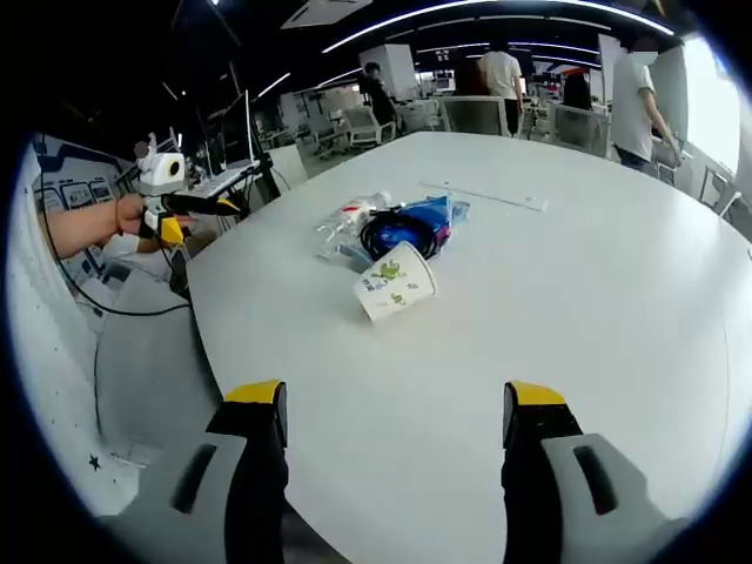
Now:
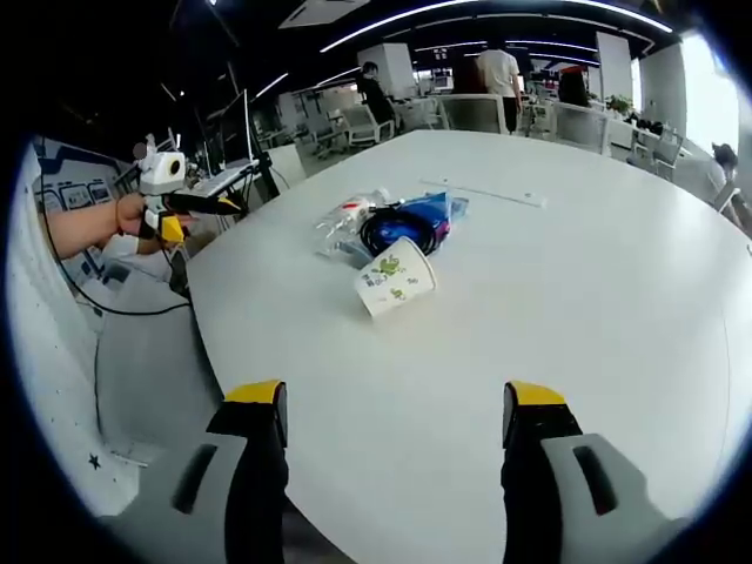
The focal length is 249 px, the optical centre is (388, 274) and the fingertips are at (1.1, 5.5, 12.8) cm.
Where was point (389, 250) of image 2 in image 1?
[389, 255]
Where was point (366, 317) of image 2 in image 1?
[365, 321]
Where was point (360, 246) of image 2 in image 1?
[360, 249]
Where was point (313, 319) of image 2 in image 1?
[313, 322]
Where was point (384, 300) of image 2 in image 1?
[385, 304]
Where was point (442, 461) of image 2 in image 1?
[443, 465]
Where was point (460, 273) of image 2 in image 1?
[460, 276]
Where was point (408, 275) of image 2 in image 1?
[408, 280]
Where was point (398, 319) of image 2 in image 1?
[399, 323]
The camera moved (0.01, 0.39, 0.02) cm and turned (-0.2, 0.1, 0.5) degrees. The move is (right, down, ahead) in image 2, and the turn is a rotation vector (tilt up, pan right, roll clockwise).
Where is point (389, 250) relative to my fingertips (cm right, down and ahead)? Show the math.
Same point in image 1: (389, 255)
Lens distortion: small
Corrected for the turn = (389, 255) rotated by (0.2, -0.1, -0.5) degrees = (388, 254)
Disparity in y = 254 - 250 = 4 px, too small to triangulate
Depth by eye ≈ 27.9 cm
Right of the camera = (x - centre x) · depth / focal length = (389 - 388) · 27.9 / 249 = 0.1 cm
Down from the camera = (y - centre y) · depth / focal length = (250 - 274) · 27.9 / 249 = -2.7 cm
Offset = (right, down, depth) - fingertips = (0.1, -2.7, 27.9) - (1.1, 5.5, 12.8) = (-1.0, -8.2, 15.1) cm
If I closed now, would that point be between the fingertips? no
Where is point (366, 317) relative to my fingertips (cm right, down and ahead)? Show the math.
Same point in image 1: (365, 321)
Lens distortion: small
Corrected for the turn = (365, 321) rotated by (0.2, -0.1, -0.5) degrees = (365, 320)
Disparity in y = 320 - 317 = 3 px, too small to triangulate
Depth by eye ≈ 29.4 cm
Right of the camera ≈ -2.7 cm
Down from the camera ≈ 5.2 cm
Offset = (right, down, depth) - fingertips = (-2.7, 5.2, 29.4) - (1.1, 5.5, 12.8) = (-3.8, -0.3, 16.6) cm
If I closed now, would that point be between the fingertips? no
